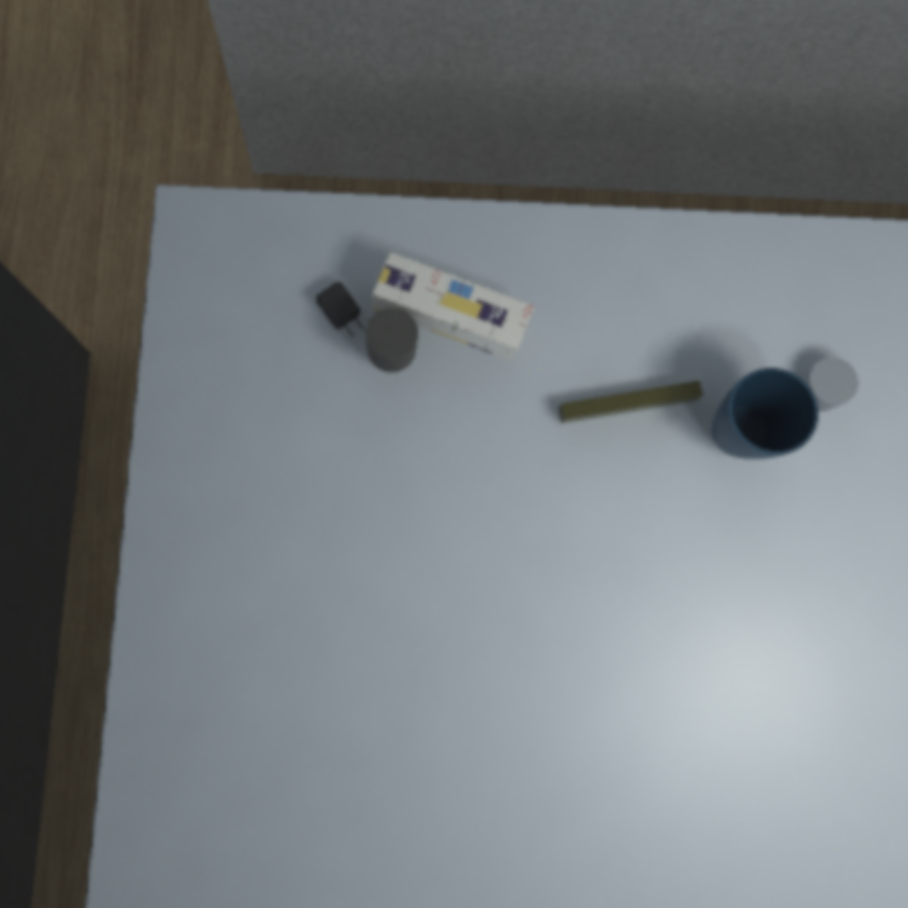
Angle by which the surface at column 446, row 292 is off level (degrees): 0
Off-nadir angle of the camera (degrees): 10
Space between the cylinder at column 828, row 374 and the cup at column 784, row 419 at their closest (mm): 37
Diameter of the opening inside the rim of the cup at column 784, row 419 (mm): 73
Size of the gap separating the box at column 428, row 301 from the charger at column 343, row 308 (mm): 12
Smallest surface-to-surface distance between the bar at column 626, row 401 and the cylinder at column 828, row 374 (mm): 99
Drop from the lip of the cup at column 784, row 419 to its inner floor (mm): 97
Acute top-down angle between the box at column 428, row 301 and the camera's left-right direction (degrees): 21
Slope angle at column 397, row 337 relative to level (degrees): 0
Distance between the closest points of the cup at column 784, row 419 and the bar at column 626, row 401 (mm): 17
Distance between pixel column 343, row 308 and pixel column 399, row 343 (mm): 81
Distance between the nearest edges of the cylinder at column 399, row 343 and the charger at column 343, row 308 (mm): 7
